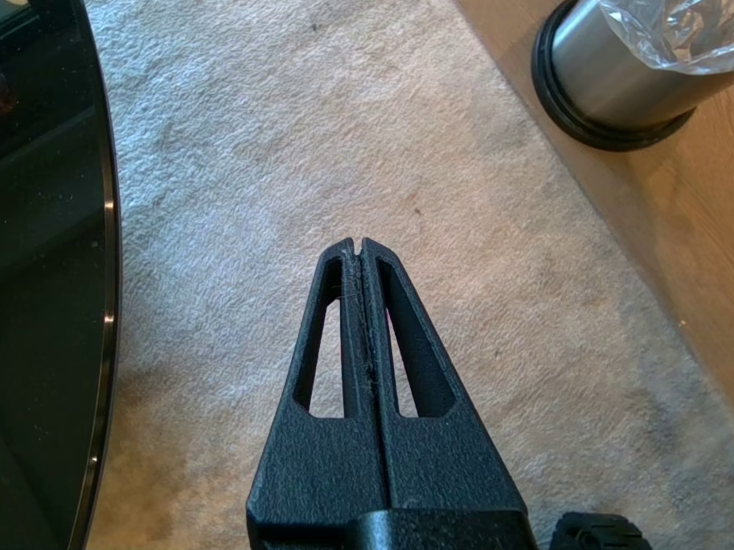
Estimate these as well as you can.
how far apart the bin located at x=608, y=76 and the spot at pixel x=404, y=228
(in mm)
296 millimetres.
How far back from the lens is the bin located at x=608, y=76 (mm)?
657 millimetres.
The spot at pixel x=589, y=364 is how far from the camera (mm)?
702 millimetres.
